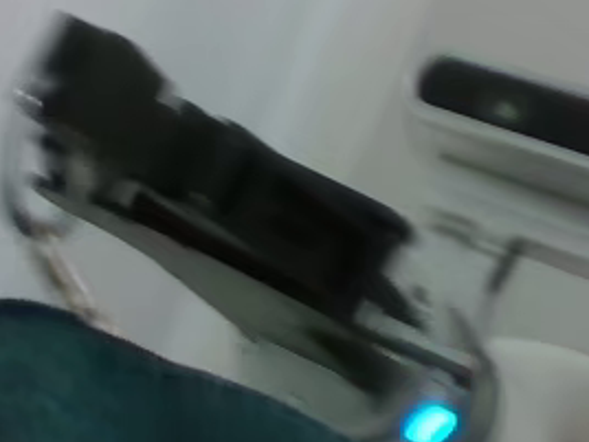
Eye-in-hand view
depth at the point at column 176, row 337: 4.3 feet
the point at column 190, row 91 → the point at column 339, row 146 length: 1.6 feet
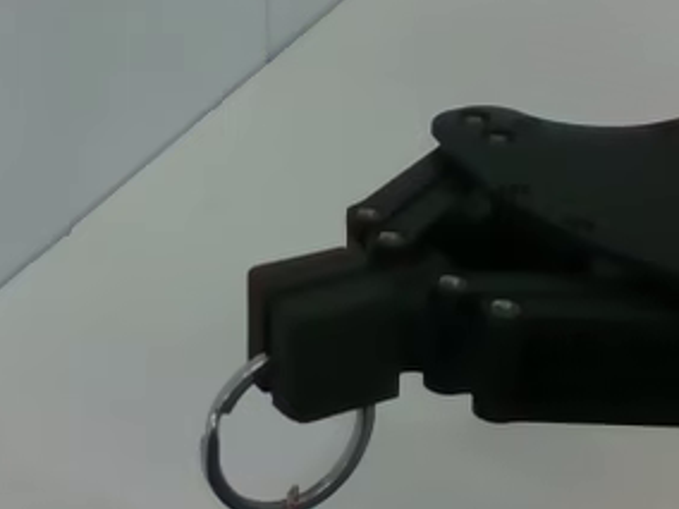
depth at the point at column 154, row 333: 1.8 feet
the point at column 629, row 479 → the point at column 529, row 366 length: 0.9 feet
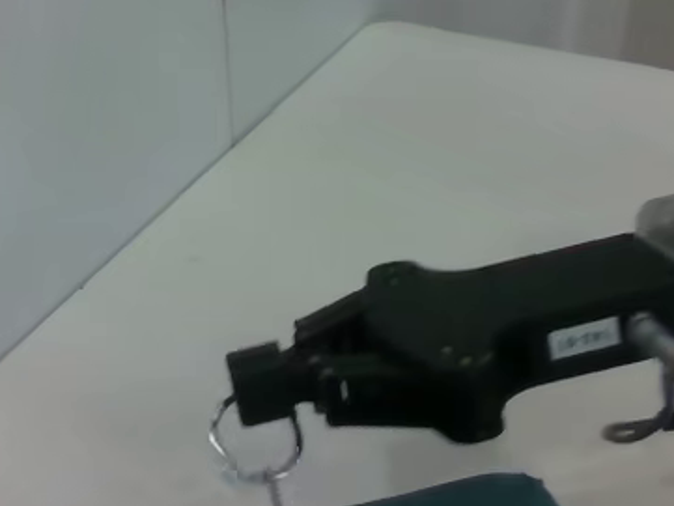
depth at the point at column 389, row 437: 1.7 feet
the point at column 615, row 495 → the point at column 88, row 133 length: 1.0 feet
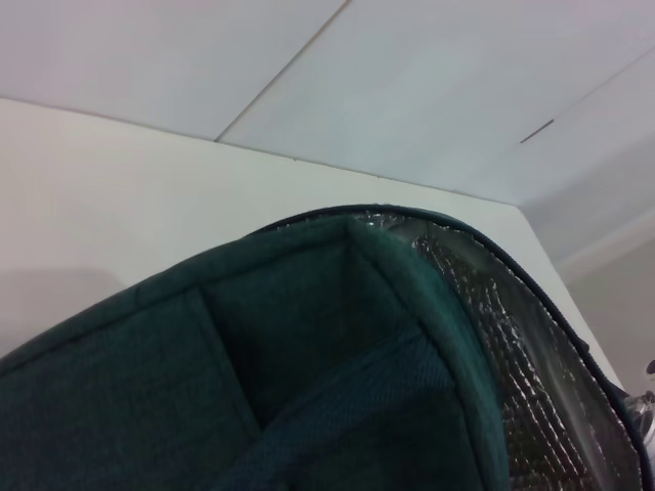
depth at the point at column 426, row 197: 2.4 feet
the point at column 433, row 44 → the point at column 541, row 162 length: 1.2 feet
